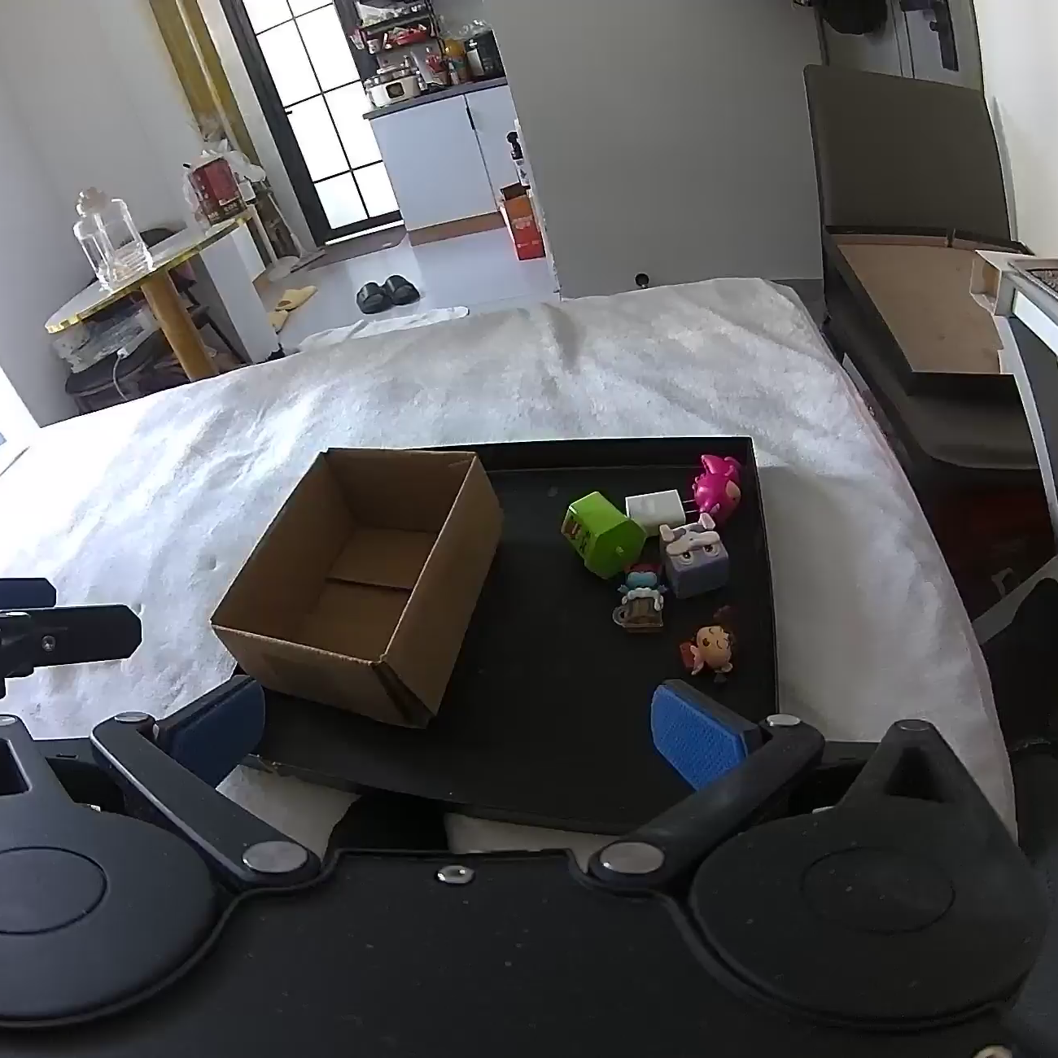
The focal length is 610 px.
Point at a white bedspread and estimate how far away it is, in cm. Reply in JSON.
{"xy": [142, 504], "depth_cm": 74.0}
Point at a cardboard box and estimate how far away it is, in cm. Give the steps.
Position in the image: (350, 608)
Edge pixels: (265, 532), (473, 607)
Size in the image = sqrt((473 - 265)^2 + (607 - 532)^2) = 221 px
True size ≈ 16.6 cm
Distance from the camera = focal length * true size / size in the image = 610 * 16.6 / 221 = 45.8 cm
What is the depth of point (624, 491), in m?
0.498
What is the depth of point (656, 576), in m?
0.406
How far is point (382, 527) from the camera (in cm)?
53.2
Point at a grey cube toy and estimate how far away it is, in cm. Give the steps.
Position in the image: (693, 556)
Edge pixels: (683, 525), (705, 592)
Size in the image = sqrt((705 - 683)^2 + (592 - 525)^2) = 71 px
True size ≈ 4.9 cm
Distance from the camera = focal length * true size / size in the image = 610 * 4.9 / 71 = 42.1 cm
